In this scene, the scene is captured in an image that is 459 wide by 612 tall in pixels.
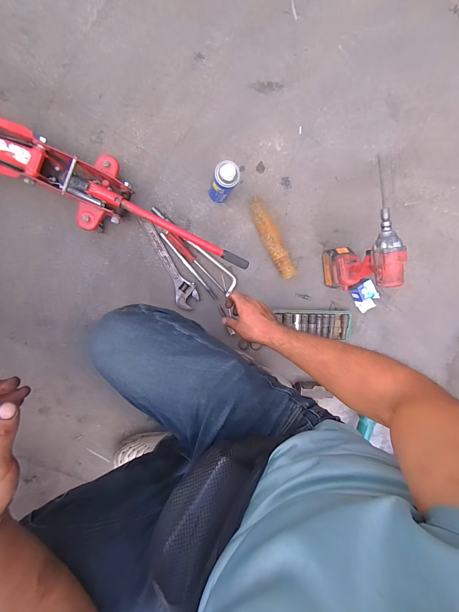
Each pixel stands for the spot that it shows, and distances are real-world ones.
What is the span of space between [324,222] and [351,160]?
7.59 inches

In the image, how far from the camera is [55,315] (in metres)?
0.711

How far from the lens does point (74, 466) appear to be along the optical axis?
759 mm

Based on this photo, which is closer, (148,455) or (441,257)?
(148,455)

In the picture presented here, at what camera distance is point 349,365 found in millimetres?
383

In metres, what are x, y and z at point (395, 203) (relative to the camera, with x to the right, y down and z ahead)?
(0.530, -0.327, 0.855)

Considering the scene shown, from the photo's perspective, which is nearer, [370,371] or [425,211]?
[370,371]

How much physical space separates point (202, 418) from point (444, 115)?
112.4cm

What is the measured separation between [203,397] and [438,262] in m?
0.951

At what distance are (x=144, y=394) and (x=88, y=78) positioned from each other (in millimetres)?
795

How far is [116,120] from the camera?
0.697 meters

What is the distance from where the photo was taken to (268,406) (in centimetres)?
43.6

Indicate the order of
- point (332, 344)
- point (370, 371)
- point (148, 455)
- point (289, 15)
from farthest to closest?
point (289, 15) > point (148, 455) > point (332, 344) > point (370, 371)

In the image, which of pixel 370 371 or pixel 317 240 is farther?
pixel 317 240

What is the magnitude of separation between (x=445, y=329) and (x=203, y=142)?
0.997 meters

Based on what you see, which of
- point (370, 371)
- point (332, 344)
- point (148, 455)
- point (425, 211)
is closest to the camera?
point (370, 371)

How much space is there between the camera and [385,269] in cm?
59.9

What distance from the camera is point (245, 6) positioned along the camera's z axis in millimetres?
712

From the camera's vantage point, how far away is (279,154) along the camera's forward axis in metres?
0.772

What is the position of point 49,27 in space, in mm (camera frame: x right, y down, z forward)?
(-435, -671, 647)

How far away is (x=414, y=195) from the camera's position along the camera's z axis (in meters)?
0.858

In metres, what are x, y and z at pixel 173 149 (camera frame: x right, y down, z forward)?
(-0.149, -0.420, 0.718)

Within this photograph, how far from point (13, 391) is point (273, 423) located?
36.6 centimetres
